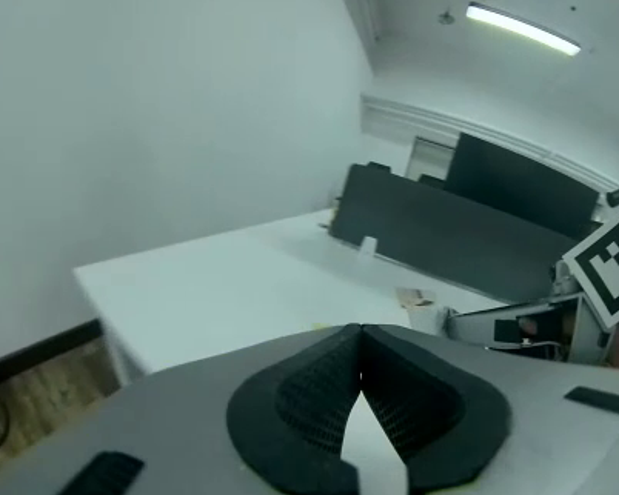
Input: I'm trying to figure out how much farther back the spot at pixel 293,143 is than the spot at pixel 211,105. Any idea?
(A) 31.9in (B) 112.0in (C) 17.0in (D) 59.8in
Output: A
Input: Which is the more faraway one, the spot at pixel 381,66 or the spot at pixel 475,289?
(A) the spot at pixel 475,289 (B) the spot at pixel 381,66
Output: B
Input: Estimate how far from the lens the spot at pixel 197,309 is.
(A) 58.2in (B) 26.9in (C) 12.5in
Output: C
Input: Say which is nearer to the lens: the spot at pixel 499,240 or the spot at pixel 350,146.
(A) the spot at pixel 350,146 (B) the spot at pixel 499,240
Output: B
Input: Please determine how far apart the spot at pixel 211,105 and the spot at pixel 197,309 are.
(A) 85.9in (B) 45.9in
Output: B
